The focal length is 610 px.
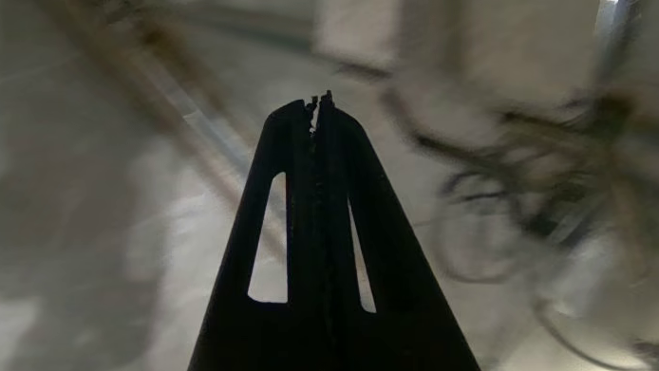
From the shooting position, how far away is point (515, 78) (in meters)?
0.163

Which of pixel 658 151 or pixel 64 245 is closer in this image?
pixel 658 151

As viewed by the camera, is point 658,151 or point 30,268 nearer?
point 658,151

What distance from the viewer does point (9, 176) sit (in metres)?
0.393

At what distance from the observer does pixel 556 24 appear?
0.153 metres

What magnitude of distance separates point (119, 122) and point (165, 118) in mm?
34

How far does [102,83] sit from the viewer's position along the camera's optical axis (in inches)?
16.21

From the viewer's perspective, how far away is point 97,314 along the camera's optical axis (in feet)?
1.537

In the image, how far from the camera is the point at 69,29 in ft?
1.266

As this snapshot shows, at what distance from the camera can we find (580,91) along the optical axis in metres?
0.152

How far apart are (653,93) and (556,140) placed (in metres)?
0.026

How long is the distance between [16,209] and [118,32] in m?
0.144

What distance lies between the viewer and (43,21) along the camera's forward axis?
1.231 feet

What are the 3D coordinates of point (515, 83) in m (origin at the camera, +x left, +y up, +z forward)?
(-0.047, 0.026, 0.163)

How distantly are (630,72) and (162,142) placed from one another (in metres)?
0.366

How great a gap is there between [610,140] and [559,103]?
1.4 cm

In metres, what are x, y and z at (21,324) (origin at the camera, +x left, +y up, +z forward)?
(0.227, -0.102, 0.432)

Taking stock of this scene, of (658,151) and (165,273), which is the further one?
(165,273)

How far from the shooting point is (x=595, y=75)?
14.9 centimetres

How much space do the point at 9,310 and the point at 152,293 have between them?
111 mm

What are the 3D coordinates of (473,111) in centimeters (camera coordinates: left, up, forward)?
(-4.0, 2.1, 17.8)
